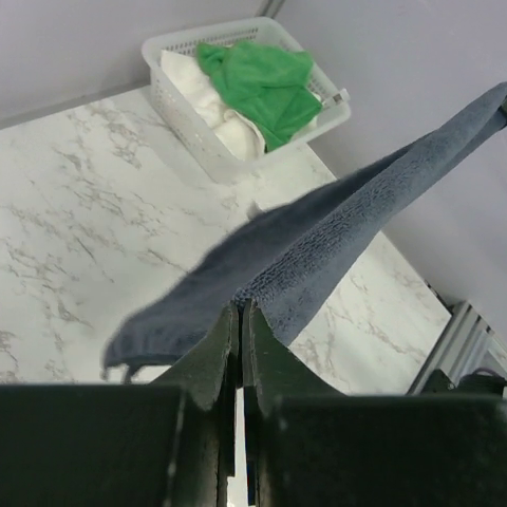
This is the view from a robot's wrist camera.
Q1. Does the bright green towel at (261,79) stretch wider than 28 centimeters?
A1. nope

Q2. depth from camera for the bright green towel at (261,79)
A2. Depth: 70.6 centimeters.

